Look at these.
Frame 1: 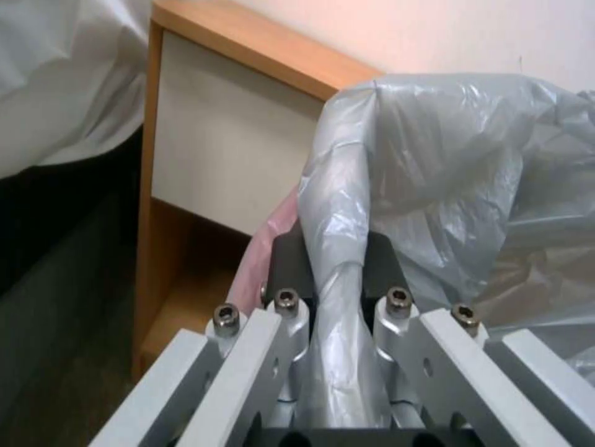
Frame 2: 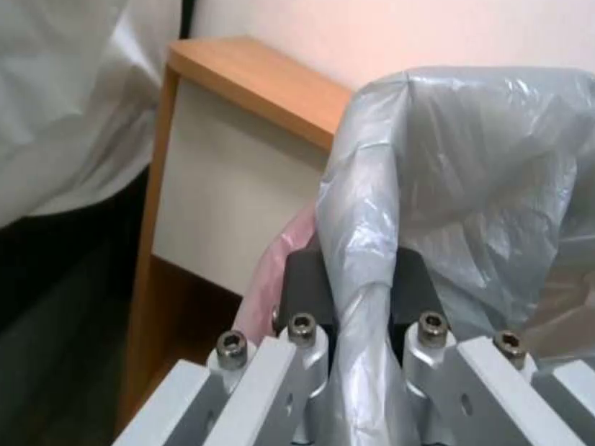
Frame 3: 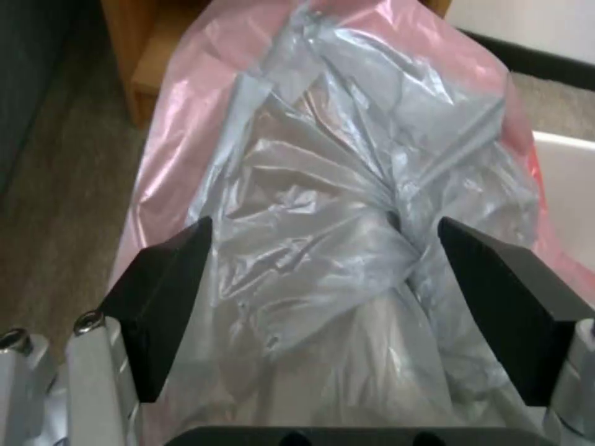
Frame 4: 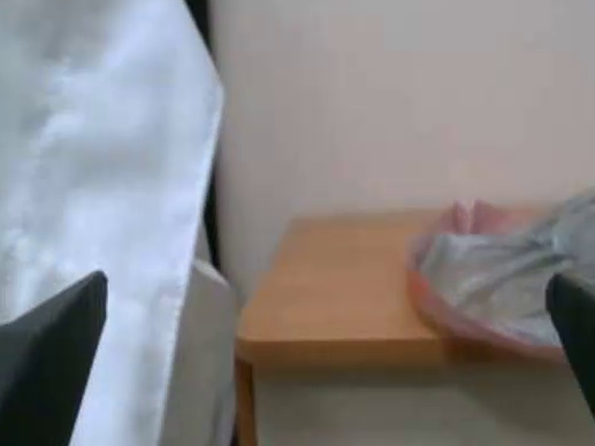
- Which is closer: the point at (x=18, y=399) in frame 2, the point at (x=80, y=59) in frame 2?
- the point at (x=80, y=59) in frame 2
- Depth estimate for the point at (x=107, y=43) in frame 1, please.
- roughly 33.7 cm
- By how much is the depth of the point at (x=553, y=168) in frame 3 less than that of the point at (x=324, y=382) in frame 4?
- 18.5 cm
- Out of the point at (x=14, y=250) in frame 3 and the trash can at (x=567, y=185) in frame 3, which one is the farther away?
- the point at (x=14, y=250) in frame 3
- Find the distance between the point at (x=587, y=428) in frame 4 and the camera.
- roughly 36.2 cm
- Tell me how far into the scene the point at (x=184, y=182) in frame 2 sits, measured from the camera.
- roughly 35.3 cm
